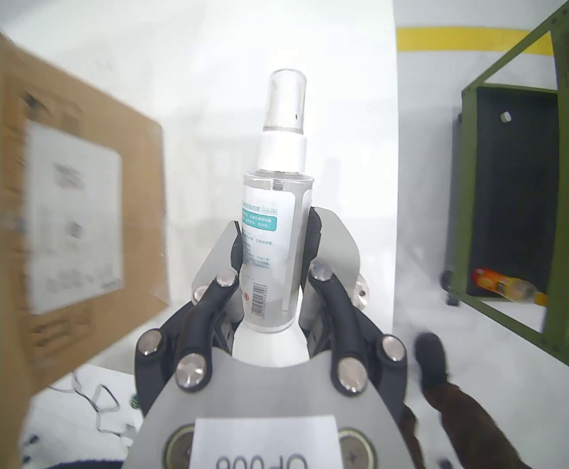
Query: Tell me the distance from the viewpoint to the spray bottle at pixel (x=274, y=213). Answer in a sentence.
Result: From the viewpoint of this photo, the spray bottle at pixel (x=274, y=213) is 102 mm away.
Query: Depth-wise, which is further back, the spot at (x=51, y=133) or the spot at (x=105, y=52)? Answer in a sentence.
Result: Depth comparison of the spot at (x=51, y=133) and the spot at (x=105, y=52): the farther is the spot at (x=105, y=52).
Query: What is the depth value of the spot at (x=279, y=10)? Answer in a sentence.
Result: Seen from the camera, the spot at (x=279, y=10) lies at a depth of 225 mm.
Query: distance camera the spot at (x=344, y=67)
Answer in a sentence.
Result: From the lens, the spot at (x=344, y=67) is about 218 mm away.
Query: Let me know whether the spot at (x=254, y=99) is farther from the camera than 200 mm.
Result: Yes.
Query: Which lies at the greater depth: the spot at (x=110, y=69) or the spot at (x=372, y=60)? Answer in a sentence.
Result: Measured from the camera, the farther of the spot at (x=110, y=69) and the spot at (x=372, y=60) is the spot at (x=110, y=69).
